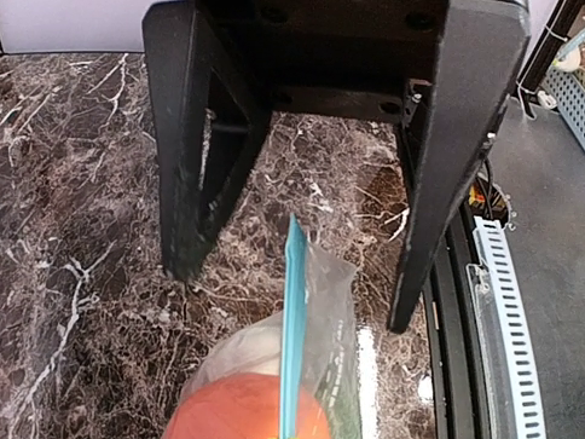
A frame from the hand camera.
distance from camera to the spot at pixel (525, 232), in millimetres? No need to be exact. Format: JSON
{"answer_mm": 476}

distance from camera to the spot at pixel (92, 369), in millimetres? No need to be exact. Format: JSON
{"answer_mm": 302}

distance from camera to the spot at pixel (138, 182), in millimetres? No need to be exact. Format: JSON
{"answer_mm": 431}

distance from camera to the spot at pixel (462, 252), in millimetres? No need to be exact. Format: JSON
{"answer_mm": 437}

